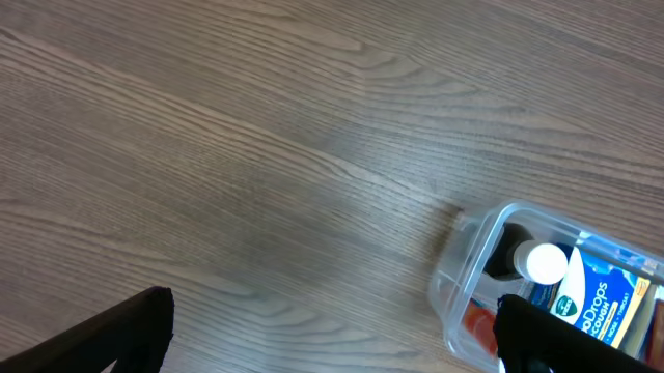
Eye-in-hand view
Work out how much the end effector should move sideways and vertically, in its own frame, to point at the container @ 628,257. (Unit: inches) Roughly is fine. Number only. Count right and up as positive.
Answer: [+11, -5]
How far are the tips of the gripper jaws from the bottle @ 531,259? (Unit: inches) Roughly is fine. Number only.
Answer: 8
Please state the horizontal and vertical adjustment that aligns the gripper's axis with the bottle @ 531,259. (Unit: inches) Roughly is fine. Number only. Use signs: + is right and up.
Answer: [+6, -3]
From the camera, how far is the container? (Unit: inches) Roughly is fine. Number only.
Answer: 13
